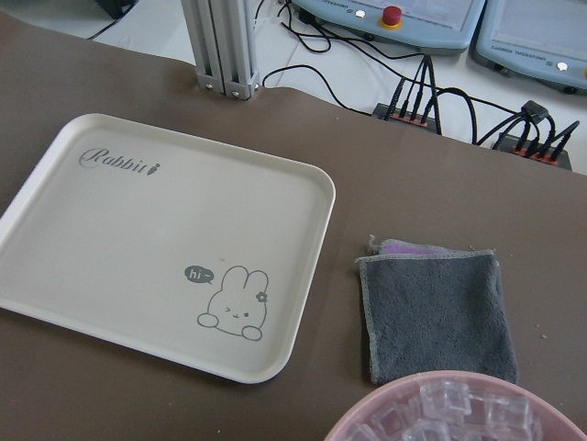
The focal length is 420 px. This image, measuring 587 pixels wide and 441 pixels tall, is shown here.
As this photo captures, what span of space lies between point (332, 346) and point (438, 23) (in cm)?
54.7

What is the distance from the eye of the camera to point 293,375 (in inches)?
14.17

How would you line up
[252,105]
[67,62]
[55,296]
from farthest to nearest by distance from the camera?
[67,62]
[252,105]
[55,296]

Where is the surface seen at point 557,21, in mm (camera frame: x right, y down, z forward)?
(418, -314, 672)

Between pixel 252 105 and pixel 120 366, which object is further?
pixel 252 105

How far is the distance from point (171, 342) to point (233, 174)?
0.587 feet

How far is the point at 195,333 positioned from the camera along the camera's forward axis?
37.4 centimetres

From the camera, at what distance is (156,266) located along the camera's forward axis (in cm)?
40.2

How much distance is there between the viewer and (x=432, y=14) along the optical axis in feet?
2.217

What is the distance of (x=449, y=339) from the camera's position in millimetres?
364

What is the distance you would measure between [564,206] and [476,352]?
0.634ft

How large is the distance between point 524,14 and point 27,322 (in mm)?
799

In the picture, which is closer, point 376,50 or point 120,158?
point 120,158

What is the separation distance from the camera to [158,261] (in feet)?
1.327

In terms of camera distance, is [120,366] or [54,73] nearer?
[120,366]

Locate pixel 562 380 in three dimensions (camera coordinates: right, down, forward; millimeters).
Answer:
(228, 138, 360)

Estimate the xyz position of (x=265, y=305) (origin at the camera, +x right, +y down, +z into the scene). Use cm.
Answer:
(-2.6, 7.8, 38.6)

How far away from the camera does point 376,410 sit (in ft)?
0.917

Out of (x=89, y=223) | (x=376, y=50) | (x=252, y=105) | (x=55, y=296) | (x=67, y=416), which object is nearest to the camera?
(x=67, y=416)

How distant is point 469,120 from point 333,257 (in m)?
0.342

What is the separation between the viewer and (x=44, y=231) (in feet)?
1.369

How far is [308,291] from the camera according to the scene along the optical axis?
1.291 ft

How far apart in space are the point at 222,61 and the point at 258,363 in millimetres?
308
